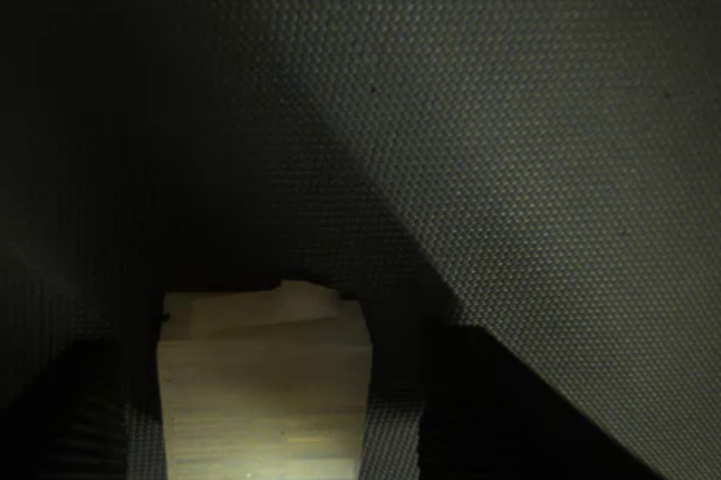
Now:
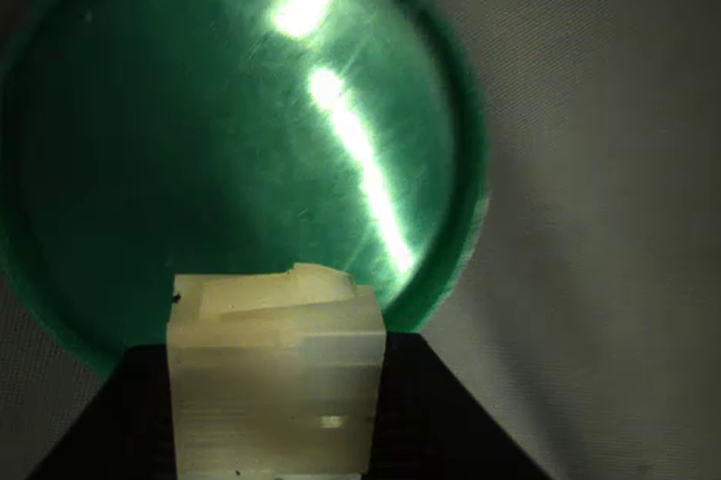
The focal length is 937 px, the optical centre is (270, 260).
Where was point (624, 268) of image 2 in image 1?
out of view
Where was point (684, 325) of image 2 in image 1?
out of view
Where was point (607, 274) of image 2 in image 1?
out of view
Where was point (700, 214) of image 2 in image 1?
out of view
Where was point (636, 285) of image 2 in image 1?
out of view
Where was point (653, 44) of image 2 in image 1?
out of view
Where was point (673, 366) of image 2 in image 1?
out of view
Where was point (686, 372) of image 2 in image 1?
out of view
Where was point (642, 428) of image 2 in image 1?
out of view
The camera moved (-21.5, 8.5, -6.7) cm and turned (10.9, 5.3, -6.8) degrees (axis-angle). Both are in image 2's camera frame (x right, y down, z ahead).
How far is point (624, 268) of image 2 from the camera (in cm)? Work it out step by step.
In image 1: out of view, so can't triangulate
Estimated depth ≈ 20.6 cm
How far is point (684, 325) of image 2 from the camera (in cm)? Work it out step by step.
In image 1: out of view, so can't triangulate
Estimated depth ≈ 21.0 cm
